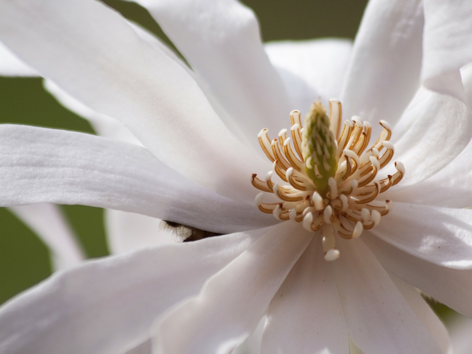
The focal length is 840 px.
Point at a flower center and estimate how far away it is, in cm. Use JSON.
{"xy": [327, 175], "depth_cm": 9.6}
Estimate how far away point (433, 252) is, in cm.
9.3
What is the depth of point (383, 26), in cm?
10.8
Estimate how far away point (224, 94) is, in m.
0.10
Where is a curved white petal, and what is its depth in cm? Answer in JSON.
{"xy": [103, 119], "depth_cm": 11.8}
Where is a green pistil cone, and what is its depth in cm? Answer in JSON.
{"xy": [319, 148], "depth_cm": 9.4}
